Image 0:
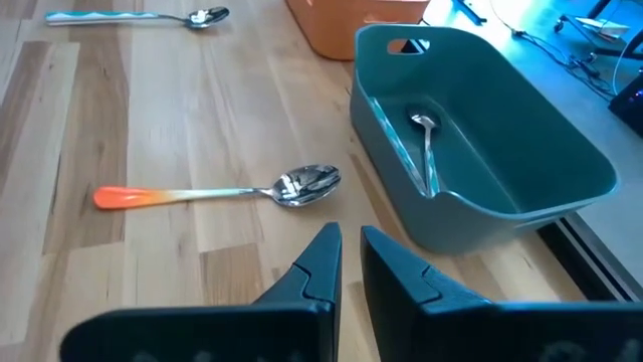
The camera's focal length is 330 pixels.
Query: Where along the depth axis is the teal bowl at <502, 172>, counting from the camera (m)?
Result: approximately 0.303 m
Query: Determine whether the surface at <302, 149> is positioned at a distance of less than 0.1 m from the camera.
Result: no
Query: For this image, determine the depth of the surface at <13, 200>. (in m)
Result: approximately 0.210 m
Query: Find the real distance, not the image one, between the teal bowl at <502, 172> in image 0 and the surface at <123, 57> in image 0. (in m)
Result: approximately 0.380 m
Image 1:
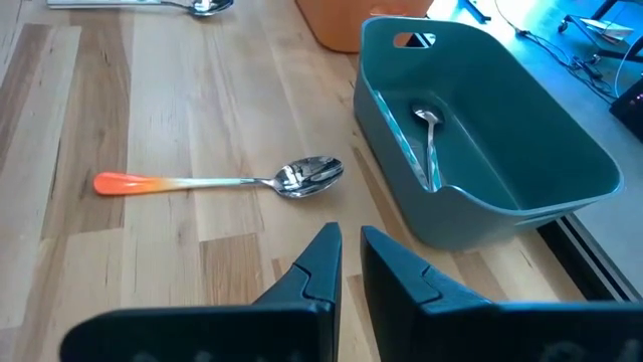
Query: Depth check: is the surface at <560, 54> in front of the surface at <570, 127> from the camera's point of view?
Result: no
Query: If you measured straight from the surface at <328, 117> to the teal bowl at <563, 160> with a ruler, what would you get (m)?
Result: approximately 0.199 m
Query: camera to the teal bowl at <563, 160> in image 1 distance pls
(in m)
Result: approximately 0.256 m
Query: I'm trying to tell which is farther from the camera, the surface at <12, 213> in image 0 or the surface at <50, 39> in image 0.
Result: the surface at <50, 39> in image 0
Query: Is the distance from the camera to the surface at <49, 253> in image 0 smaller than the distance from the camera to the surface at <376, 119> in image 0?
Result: yes
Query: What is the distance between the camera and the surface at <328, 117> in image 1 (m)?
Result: approximately 0.311 m
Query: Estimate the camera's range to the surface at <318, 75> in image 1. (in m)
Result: approximately 0.347 m
